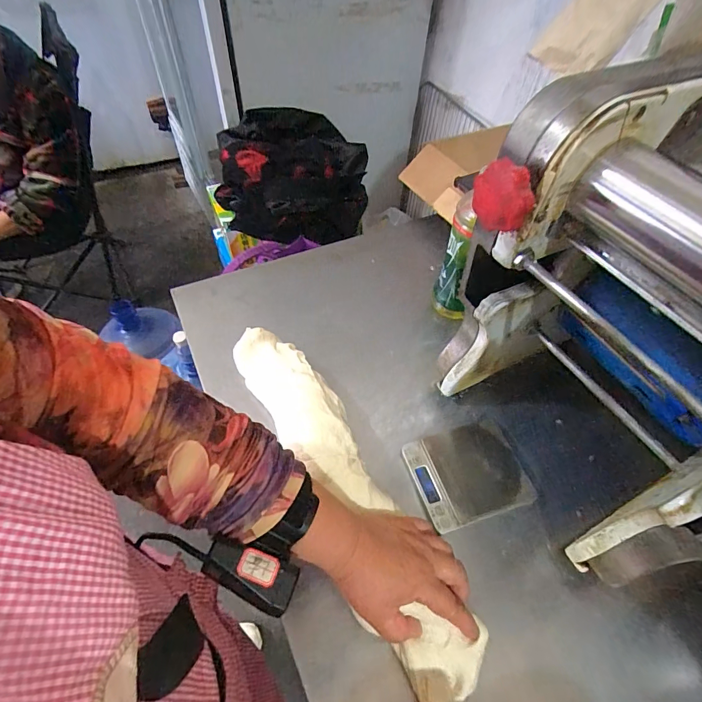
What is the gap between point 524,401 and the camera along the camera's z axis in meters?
0.534

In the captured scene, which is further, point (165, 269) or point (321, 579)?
point (165, 269)

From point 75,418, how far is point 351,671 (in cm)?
33.4

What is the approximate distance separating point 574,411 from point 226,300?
0.520 m

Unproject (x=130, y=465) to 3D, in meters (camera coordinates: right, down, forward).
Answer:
(-0.151, 0.078, 0.272)

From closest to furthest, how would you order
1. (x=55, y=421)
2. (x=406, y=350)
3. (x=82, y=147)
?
1. (x=55, y=421)
2. (x=406, y=350)
3. (x=82, y=147)

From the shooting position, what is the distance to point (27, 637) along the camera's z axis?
0.154 meters

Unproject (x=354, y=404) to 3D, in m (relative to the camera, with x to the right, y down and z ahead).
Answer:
(0.004, 0.071, 0.530)

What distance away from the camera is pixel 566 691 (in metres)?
0.358

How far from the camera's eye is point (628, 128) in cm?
26.1

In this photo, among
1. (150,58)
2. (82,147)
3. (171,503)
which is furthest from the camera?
(150,58)

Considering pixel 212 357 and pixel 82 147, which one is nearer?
pixel 212 357

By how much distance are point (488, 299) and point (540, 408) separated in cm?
21.8

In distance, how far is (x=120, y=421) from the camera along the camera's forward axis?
253mm

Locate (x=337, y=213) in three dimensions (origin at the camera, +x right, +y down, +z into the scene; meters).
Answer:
(-0.034, -0.334, 0.968)

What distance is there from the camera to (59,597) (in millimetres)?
168

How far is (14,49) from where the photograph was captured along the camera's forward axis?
3.196ft

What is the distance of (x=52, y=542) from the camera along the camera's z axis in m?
0.173

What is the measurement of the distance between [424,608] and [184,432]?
0.260 metres

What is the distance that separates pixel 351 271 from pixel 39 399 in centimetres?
51.4

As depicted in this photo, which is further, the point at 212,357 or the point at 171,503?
the point at 212,357

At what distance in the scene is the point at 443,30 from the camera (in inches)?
41.57

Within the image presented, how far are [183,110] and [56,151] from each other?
2.042 feet
